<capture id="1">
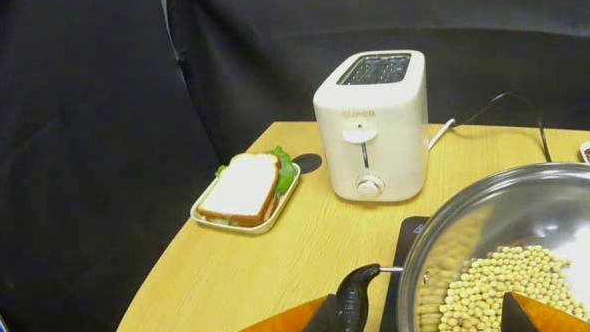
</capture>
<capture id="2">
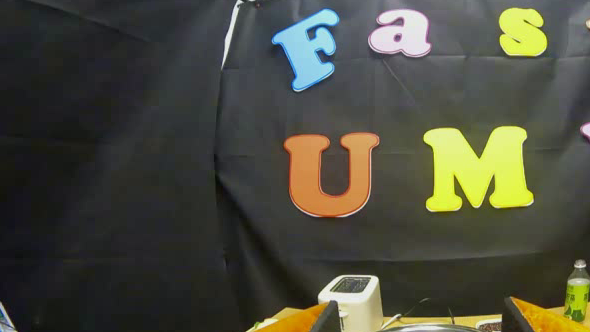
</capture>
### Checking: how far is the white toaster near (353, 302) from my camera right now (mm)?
635 millimetres

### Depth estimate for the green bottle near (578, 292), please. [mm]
465 millimetres

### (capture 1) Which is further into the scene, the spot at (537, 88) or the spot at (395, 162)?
The spot at (537, 88)

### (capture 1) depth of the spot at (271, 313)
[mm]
298 millimetres

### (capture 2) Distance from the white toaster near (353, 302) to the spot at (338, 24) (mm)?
1048 millimetres

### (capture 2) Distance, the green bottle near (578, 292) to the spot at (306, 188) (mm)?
868 millimetres

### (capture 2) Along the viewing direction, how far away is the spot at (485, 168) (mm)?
852 millimetres

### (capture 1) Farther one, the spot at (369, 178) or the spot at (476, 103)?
The spot at (476, 103)

